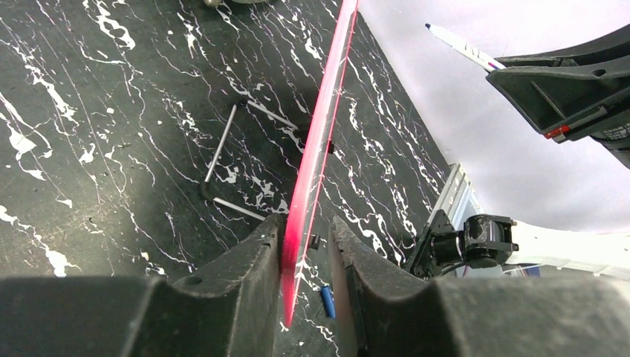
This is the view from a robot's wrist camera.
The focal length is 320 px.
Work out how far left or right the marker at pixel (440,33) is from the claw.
right 5 in
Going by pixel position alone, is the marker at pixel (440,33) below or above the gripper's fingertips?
above
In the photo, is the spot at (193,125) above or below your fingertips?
above
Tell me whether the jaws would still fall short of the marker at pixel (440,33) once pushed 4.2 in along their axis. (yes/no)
yes
